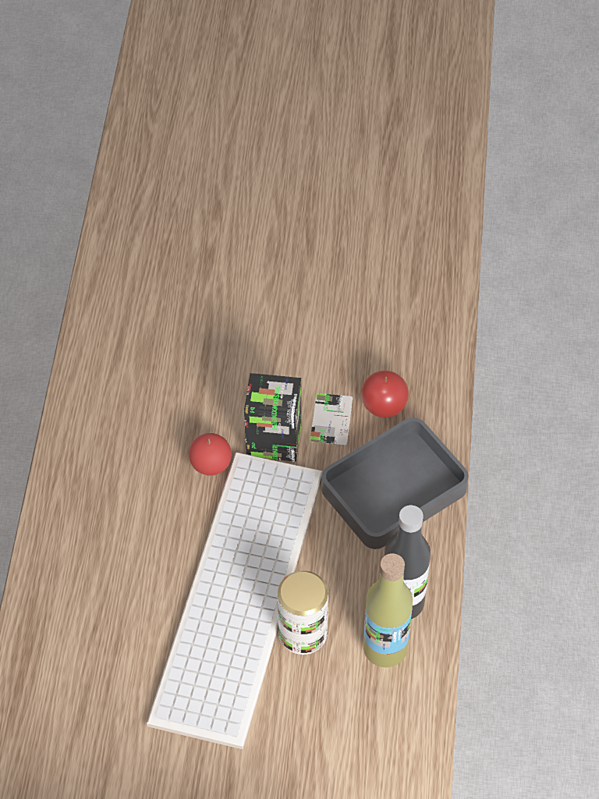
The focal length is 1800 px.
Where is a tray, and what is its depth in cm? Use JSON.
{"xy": [393, 481], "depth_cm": 257.2}
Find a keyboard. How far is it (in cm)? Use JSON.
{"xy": [235, 601], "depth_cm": 245.2}
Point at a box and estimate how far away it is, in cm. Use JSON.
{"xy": [273, 417], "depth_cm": 250.4}
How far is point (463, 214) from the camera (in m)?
2.853
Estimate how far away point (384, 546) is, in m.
2.516
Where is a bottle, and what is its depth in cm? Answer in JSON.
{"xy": [388, 615], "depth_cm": 229.3}
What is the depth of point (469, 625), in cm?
330.2
